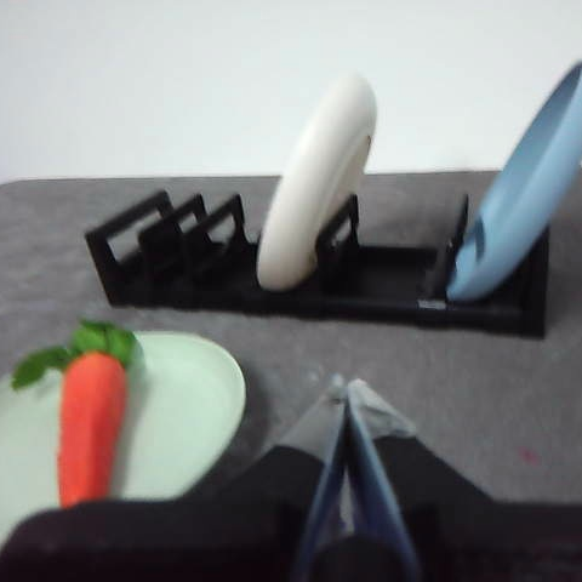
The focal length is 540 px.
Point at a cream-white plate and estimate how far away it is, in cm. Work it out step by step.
Position in the image: (314, 183)
Opposite edges: (265, 287), (368, 82)
Apparent size = sqrt((368 - 265)**2 + (287 - 82)**2) = 229 px
Actual size ~ 17.8 cm
Distance from the camera = focal length * actual size / apparent size = 540 * 17.8 / 229 = 42.0 cm
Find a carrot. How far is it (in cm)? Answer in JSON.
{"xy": [90, 426], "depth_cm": 33.5}
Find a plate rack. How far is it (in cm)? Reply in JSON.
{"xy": [363, 285], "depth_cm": 50.5}
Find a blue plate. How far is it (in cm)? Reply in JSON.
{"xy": [526, 183], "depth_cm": 33.3}
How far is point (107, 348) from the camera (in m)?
0.402
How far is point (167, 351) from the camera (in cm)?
42.1
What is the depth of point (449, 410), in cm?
35.7
